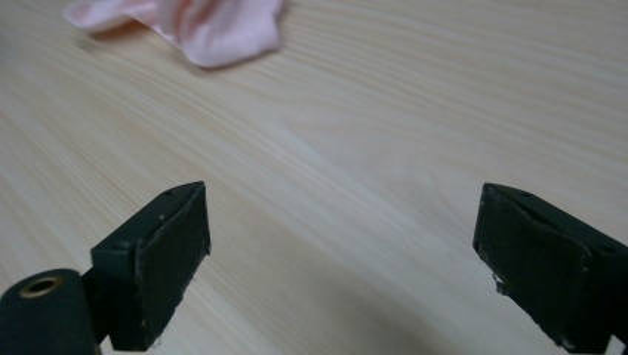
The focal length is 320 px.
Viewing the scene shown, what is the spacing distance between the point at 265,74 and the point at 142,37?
0.13m

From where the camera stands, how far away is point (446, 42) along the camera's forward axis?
217 millimetres

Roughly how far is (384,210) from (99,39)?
296mm

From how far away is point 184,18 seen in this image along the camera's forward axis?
250 mm

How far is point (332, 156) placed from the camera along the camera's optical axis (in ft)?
0.60

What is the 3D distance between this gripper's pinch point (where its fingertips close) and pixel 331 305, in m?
0.06

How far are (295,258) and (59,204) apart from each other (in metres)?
0.15

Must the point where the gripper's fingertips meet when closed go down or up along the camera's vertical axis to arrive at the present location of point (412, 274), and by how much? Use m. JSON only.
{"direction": "down", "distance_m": 0.037}

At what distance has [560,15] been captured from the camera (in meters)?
0.21

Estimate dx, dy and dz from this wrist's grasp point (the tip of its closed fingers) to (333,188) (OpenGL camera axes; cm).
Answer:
(0.2, 0.0, -6.1)

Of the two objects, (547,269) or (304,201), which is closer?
(547,269)

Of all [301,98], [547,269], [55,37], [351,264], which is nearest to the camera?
[547,269]

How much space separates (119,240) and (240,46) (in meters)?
0.22

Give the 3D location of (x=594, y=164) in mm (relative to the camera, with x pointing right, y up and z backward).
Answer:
(139, 6, -158)

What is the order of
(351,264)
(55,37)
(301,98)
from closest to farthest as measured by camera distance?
1. (351,264)
2. (301,98)
3. (55,37)

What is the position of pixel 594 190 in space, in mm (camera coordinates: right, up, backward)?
(134, -6, -152)

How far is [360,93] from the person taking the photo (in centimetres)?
20.5

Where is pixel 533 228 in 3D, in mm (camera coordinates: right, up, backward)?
(49, -11, -71)

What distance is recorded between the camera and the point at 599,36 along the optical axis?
199 millimetres

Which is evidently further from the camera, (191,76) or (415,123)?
(191,76)

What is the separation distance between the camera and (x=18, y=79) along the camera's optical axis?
276 mm

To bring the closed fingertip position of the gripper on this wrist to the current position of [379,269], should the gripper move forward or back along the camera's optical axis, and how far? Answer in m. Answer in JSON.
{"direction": "forward", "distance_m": 0.036}

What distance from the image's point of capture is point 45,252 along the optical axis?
0.592ft

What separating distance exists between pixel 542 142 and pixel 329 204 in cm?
11.7

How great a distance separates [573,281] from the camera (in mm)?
62

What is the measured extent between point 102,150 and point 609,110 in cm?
30.4
